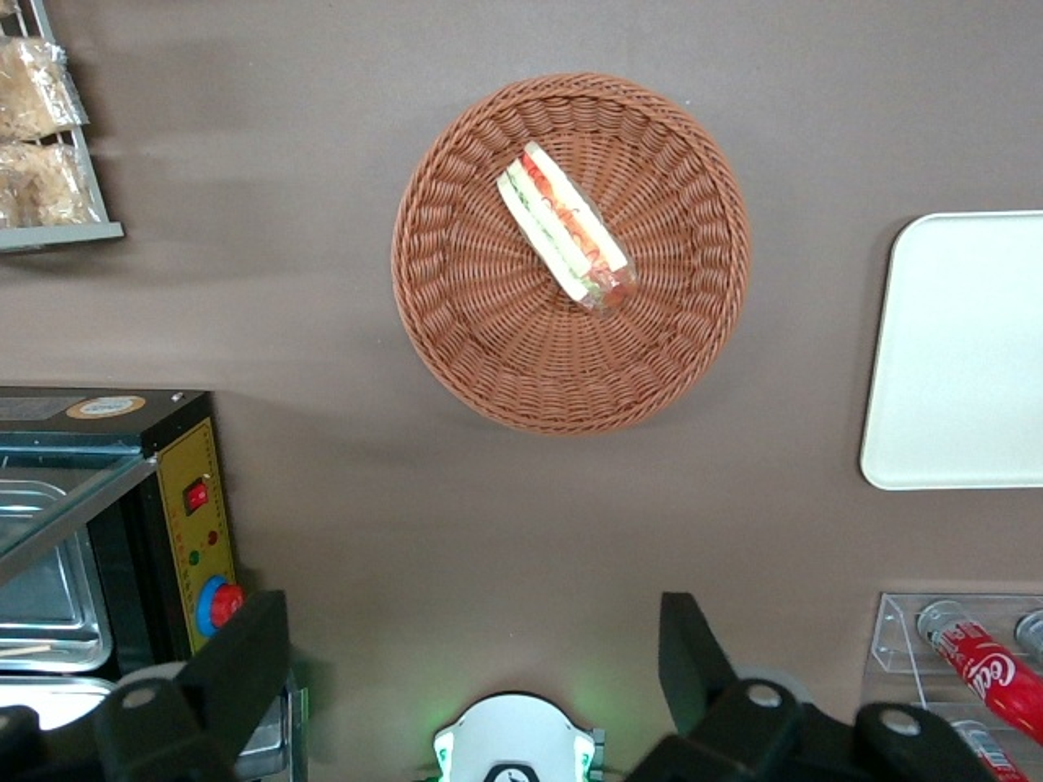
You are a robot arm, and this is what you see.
Q1. Which lies at a shorter distance from the camera: the sandwich at <564, 228> or the tray at <960, 360>?
A1. The sandwich

Q2. How wide does the hand have to open to take the sandwich at <564, 228>? Answer in centimetres.
A2. 5.1cm

Q3. narrower than 66cm, the basket at <489, 326>? Answer yes or no.
A3. Yes

Q4. From the camera, how far is the basket at <489, 326>? Answer in centimetres.
A4. 57.9cm

Q5. Find the real distance, not the image one, between the sandwich at <564, 228> and the basket at <489, 326>. Answer in centimetres.
A5. 14.4cm

